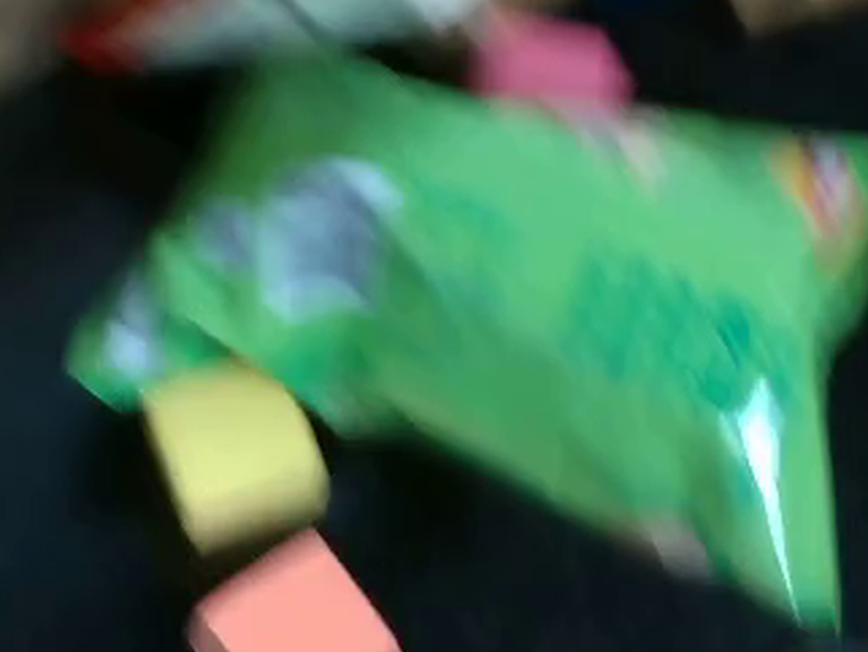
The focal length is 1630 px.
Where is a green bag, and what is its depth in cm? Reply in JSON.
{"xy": [569, 309], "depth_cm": 36.7}
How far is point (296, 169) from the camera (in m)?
0.398
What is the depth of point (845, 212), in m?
0.395
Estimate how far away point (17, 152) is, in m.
0.474
